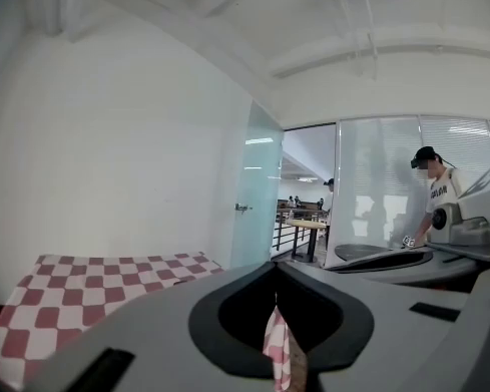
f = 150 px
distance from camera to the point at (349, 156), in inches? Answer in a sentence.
The camera sees the point at (349, 156) at a depth of 63.7 inches.

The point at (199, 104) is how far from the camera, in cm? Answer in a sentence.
Looking through the camera, the point at (199, 104) is about 135.7 centimetres away.

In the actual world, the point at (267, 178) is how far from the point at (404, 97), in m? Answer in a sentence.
From the point at (267, 178) to the point at (404, 97) it is 2.270 metres.

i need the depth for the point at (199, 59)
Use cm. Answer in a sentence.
The z-distance from the camera to the point at (199, 59) is 124.7 centimetres.

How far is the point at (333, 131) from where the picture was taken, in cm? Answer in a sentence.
The camera sees the point at (333, 131) at a depth of 196.3 centimetres.

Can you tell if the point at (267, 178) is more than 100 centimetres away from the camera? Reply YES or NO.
YES

